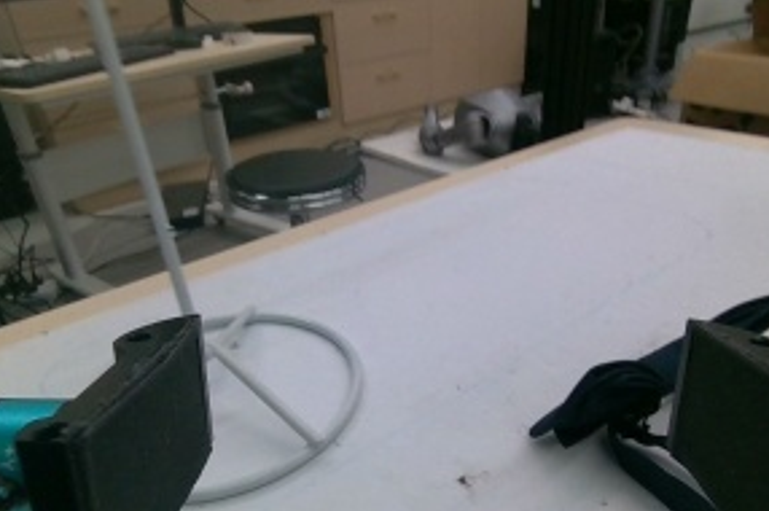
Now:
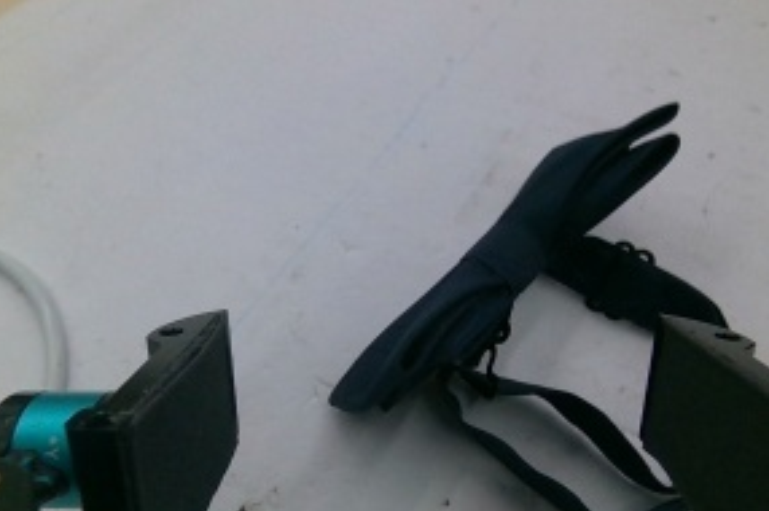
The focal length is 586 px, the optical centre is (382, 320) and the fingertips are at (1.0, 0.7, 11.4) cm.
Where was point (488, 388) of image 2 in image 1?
[643, 433]
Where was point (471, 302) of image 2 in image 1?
[626, 378]
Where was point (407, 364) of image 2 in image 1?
[577, 411]
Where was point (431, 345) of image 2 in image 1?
[595, 401]
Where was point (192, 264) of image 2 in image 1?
[443, 356]
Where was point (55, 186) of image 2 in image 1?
[365, 305]
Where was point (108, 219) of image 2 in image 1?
[394, 325]
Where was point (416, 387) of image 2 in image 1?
[591, 435]
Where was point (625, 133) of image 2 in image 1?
[746, 307]
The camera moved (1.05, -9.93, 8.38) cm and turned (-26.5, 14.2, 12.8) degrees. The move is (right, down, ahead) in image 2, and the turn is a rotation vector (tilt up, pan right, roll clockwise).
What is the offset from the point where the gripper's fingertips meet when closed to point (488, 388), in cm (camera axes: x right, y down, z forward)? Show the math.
In image 1: (643, 433)
Lens distortion: small
Without the rotation = (643, 433) rotated by (26.5, -14.2, -12.8) degrees = (476, 116)
Shift in y = 116 - 388 = -272 px
Pixels from centre = 116 - 320 = -204 px
Depth = (focal length * move down - pixels from centre * move ahead) / shift = (586 * (-9.93) - (-204) * 8.38) / (-272) = (-5818.98 - (-1709.52)) / (-272) = -4109.46 / (-272) = 15.1 cm
Right of the camera = (x - centre x) * depth / focal length = (488 - 382) * 15.1 / 586 = 2.7 cm
Down from the camera = (y - centre y) * depth / focal length = (388 - 320) * 15.1 / 586 = 1.8 cm
From the fingertips = (right, down, depth) - fingertips = (2.7, 1.8, 15.1) - (1.0, 0.7, 11.4) = (1.7, 1.1, 3.7) cm
Between the fingers? no
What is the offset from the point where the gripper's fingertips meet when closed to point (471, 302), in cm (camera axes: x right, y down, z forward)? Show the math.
In image 1: (626, 378)
Lens distortion: small
Without the rotation = (626, 378) rotated by (26.5, -14.2, -12.8) degrees = (456, 62)
Shift in y = 62 - 302 = -240 px
Pixels from centre = 62 - 320 = -258 px
Depth = (focal length * move down - pixels from centre * move ahead) / shift = (586 * (-9.93) - (-258) * 8.38) / (-240) = (-5818.98 - (-2162.04)) / (-240) = -3656.94 / (-240) = 15.2 cm
Right of the camera = (x - centre x) * depth / focal length = (471 - 382) * 15.2 / 586 = 2.3 cm
Down from the camera = (y - centre y) * depth / focal length = (302 - 320) * 15.2 / 586 = -0.5 cm
From the fingertips = (right, down, depth) - fingertips = (2.3, -0.5, 15.2) - (1.0, 0.7, 11.4) = (1.3, -1.2, 3.8) cm
Between the fingers? no
